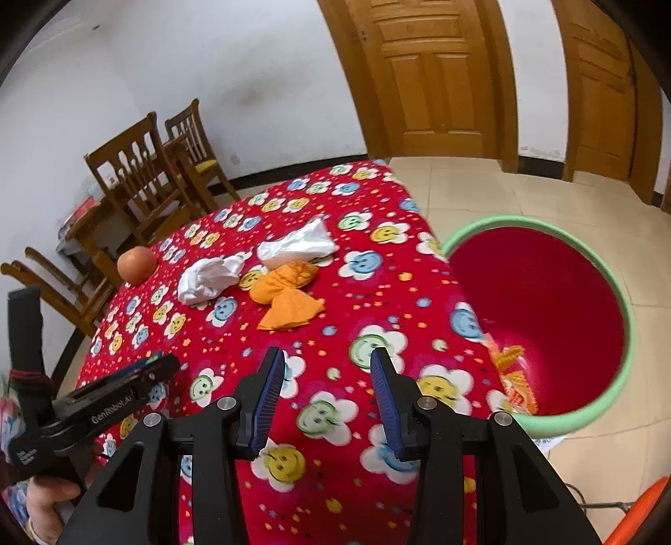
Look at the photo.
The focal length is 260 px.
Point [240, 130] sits 1637 mm from the camera.
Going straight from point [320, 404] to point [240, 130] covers 2068 mm.
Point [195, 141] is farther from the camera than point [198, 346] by 1186 mm.
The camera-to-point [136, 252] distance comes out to 359 mm.
